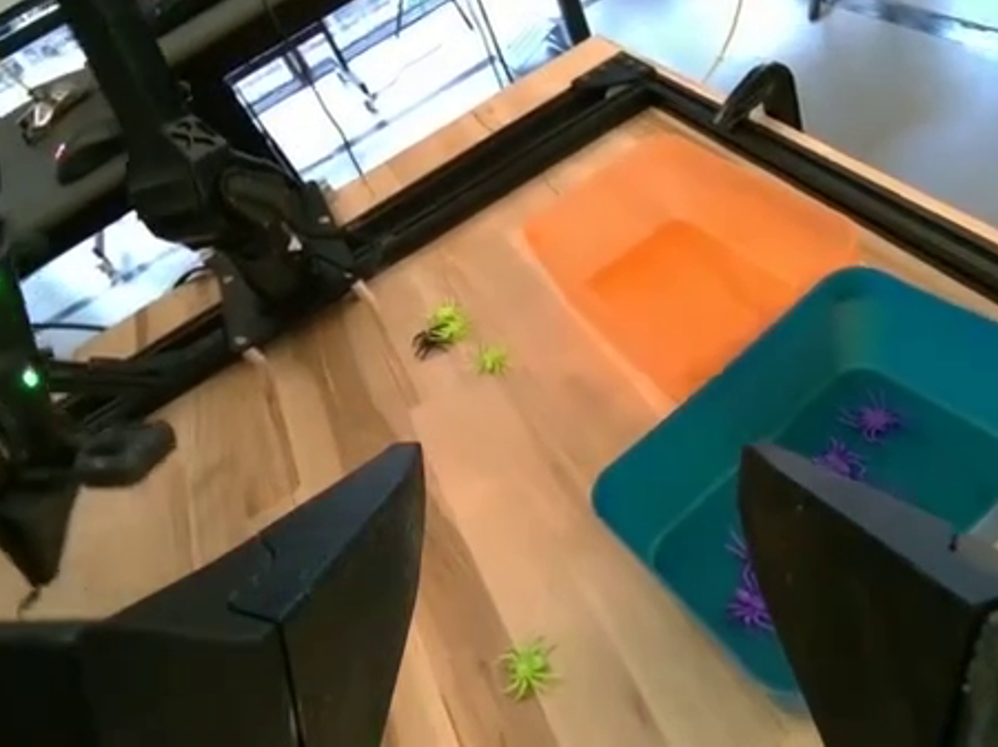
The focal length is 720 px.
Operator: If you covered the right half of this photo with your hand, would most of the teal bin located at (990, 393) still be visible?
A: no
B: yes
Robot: A: no
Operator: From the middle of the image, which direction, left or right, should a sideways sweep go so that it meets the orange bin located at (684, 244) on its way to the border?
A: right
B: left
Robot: A: right
